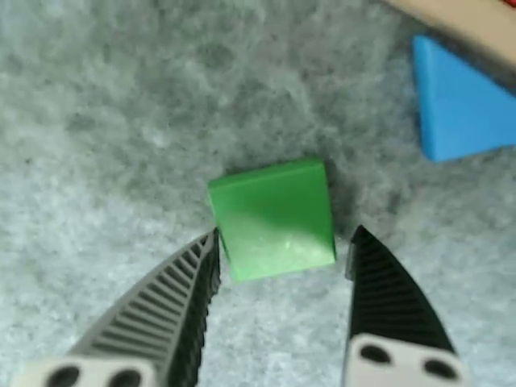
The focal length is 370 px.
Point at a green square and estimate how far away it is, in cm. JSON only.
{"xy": [272, 213], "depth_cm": 11.8}
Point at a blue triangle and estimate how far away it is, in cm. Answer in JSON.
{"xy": [468, 113], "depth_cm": 10.6}
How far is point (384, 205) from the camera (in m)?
0.13
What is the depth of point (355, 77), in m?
0.11
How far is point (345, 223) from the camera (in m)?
0.13
